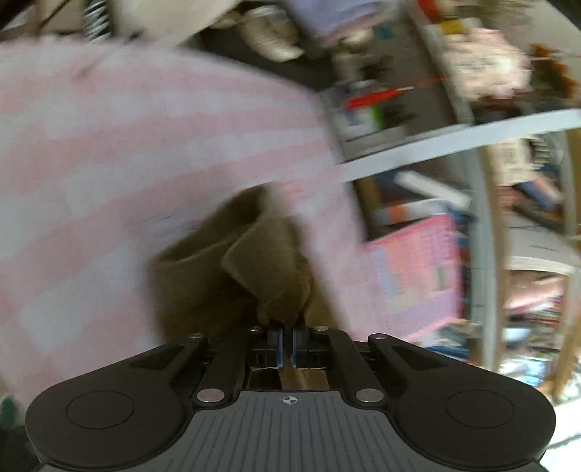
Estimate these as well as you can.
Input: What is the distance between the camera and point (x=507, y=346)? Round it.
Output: 0.55m
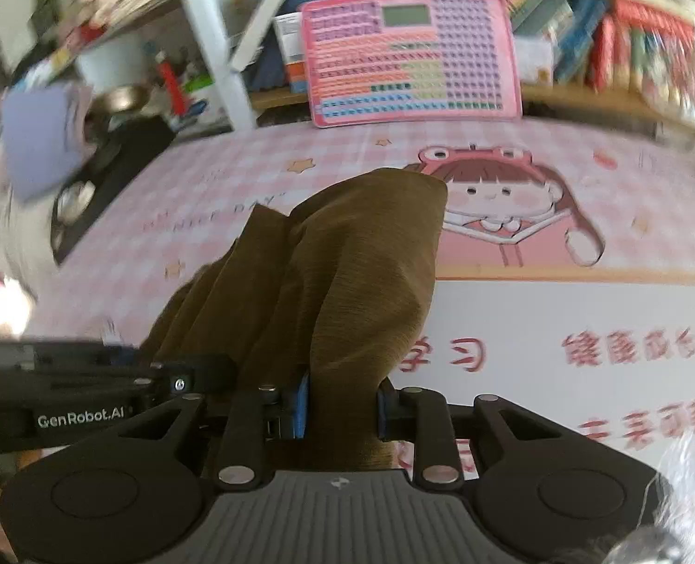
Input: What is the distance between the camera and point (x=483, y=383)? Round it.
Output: 0.20m
